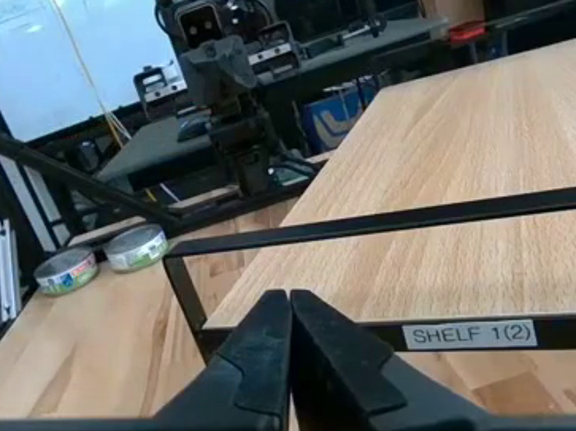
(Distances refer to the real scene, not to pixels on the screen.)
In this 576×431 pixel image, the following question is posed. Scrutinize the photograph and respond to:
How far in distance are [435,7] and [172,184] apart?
182.1 cm

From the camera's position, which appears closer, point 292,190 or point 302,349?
point 302,349

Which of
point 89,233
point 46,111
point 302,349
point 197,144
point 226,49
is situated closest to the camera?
point 302,349

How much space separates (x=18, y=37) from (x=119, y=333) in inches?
116.42

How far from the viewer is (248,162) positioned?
29.36 inches

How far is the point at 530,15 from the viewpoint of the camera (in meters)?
2.231

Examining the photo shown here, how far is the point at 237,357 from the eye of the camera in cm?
7.3

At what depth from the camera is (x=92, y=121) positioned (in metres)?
2.998

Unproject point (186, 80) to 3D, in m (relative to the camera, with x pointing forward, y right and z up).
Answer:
(0.550, -0.110, 0.146)

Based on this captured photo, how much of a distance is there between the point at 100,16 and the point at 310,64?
2.231 m

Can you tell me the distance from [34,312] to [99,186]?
0.196m

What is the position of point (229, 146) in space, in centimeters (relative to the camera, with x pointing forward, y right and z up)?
(73.2, -8.5, 9.8)

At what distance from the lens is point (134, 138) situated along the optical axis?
1404mm

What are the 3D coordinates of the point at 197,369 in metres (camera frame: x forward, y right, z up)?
(0.428, -0.077, -0.131)

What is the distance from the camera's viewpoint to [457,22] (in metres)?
2.392

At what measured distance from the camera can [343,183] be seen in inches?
11.98

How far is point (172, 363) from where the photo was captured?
44.9cm

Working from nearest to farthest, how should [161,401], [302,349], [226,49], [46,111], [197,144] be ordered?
1. [302,349]
2. [161,401]
3. [226,49]
4. [197,144]
5. [46,111]

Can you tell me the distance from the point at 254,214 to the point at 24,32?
2785 mm

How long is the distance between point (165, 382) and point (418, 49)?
2.824 feet

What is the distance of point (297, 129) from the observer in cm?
106.9

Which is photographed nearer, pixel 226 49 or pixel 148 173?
pixel 226 49

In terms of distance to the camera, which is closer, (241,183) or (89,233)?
(241,183)
